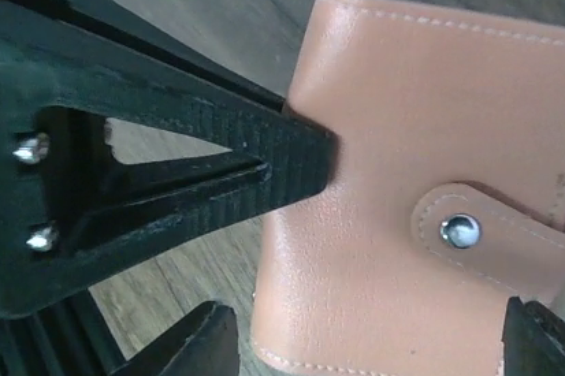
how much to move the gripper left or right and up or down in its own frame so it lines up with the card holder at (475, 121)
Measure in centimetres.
The gripper should go 2.4 cm right and 2.3 cm up.
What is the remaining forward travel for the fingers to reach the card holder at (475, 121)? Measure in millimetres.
About 43 mm, forward only.
